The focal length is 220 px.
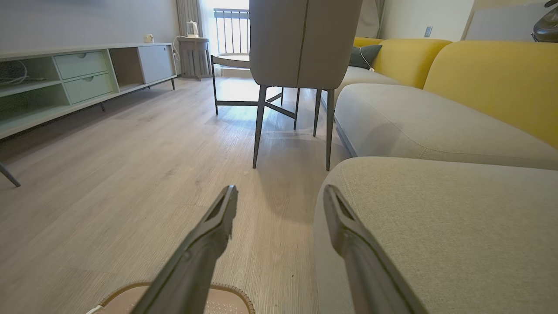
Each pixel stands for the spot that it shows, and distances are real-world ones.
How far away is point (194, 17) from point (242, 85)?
1.385 meters

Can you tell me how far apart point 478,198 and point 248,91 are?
8.436 feet

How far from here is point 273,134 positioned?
4.955 feet

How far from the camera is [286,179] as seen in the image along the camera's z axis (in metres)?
1.027

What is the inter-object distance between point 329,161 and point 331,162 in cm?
7.6

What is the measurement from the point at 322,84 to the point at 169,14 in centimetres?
324.8

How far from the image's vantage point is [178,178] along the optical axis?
1021mm

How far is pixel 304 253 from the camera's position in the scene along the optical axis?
2.198 ft

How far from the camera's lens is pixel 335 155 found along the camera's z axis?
125.2 cm

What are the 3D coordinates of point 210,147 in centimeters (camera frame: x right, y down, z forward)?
(-41.4, -4.9, 130.6)

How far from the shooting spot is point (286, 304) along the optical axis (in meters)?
0.537

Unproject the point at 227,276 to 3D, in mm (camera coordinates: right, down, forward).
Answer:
(-142, 339, 597)

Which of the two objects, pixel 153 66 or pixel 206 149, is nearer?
pixel 206 149

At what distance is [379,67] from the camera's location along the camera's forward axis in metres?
2.123

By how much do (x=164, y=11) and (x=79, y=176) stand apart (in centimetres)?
289.9

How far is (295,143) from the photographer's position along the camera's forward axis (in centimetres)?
138.9

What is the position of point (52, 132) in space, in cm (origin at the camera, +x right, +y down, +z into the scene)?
(-160.7, -16.2, 146.0)

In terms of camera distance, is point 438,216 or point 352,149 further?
point 352,149

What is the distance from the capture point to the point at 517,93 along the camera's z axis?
2.967ft

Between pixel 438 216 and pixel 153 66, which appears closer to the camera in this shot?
pixel 438 216

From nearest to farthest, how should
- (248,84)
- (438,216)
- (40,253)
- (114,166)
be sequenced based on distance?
(438,216) → (40,253) → (114,166) → (248,84)

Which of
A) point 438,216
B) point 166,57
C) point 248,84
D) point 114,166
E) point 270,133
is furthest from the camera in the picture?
point 248,84

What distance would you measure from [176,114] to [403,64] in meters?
1.991
